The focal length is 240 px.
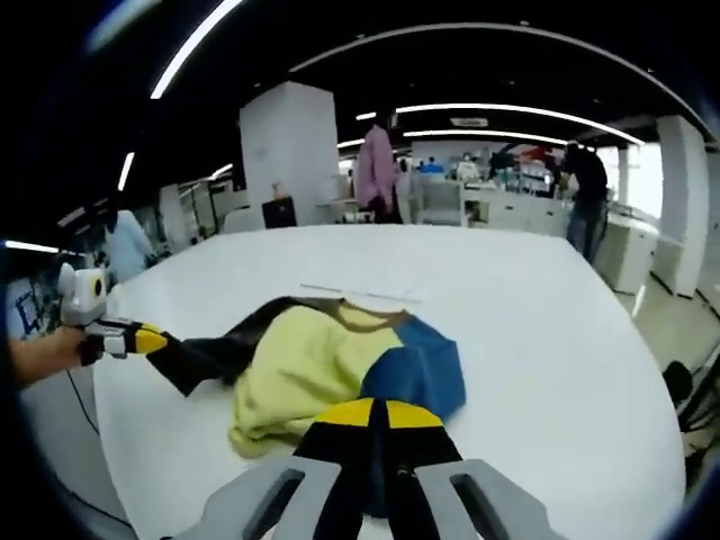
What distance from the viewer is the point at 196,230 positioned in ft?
13.267

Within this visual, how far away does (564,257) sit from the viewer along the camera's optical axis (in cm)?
54.2

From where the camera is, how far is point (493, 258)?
57.1 centimetres

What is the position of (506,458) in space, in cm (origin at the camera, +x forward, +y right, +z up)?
(15.0, 11.9, -15.1)

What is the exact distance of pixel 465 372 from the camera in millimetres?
258

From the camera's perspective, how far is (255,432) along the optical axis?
0.588ft

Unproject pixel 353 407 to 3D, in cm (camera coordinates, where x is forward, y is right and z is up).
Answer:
(9.6, -0.9, -5.2)

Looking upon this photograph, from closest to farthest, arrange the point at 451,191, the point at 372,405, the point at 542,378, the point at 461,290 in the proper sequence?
the point at 372,405 < the point at 542,378 < the point at 461,290 < the point at 451,191

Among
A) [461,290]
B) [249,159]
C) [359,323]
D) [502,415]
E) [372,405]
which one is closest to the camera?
[372,405]

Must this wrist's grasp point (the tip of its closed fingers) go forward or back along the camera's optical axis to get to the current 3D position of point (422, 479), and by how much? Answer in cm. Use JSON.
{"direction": "back", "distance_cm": 7.6}

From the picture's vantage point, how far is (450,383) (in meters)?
0.240

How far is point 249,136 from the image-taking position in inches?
95.25

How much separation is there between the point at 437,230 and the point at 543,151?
224.18 inches

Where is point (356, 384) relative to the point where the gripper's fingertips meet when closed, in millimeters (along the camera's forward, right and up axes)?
(91, -28, -36)

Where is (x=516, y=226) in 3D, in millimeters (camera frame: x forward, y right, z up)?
(1810, 1280, 569)

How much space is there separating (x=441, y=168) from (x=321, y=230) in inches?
78.42

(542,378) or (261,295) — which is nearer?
(542,378)

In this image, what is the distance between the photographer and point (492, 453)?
0.159m

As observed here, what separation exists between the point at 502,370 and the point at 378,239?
0.657 metres

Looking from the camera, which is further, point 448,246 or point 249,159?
point 249,159

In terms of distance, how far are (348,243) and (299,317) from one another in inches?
20.23

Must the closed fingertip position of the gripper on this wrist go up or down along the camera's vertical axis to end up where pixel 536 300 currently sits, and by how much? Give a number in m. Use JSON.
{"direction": "up", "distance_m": 0.036}

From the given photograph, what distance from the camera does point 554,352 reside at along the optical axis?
0.823ft

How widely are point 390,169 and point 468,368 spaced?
1.629 metres

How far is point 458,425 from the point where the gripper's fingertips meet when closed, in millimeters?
125

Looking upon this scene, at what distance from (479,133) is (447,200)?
170.40 inches

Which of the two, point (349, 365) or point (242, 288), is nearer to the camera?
point (349, 365)
